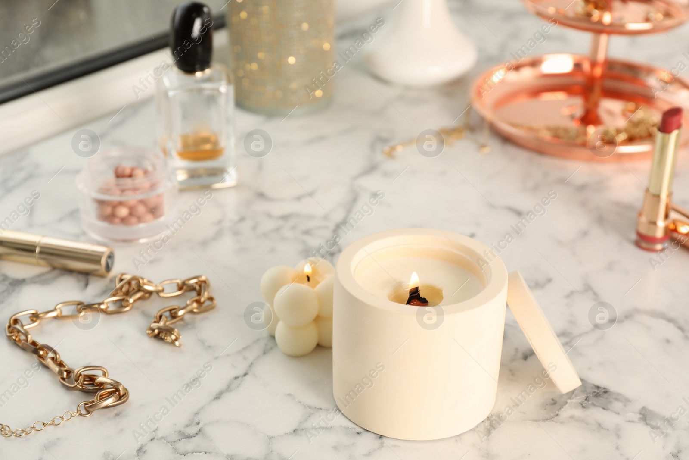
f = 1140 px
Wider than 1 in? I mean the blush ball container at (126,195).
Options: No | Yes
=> Yes
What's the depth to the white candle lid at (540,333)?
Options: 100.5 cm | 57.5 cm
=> 57.5 cm
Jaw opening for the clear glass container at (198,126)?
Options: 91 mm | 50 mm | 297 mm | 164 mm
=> 50 mm
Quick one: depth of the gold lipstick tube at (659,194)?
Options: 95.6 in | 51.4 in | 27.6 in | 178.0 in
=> 27.6 in
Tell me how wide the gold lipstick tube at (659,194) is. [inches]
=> 0.6 in.
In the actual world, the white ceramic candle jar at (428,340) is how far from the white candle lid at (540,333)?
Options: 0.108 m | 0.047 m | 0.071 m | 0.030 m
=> 0.071 m
